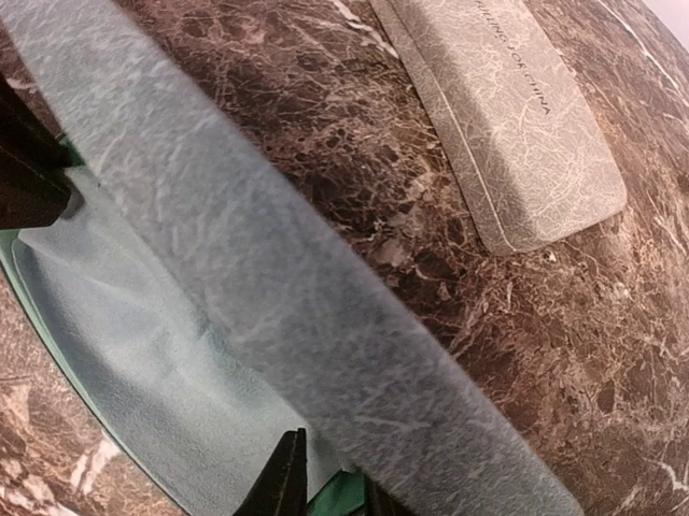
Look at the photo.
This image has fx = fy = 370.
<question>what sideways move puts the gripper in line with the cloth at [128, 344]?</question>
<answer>Left 6.5 cm</answer>
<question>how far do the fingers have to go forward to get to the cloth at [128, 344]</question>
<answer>1.8 cm</answer>
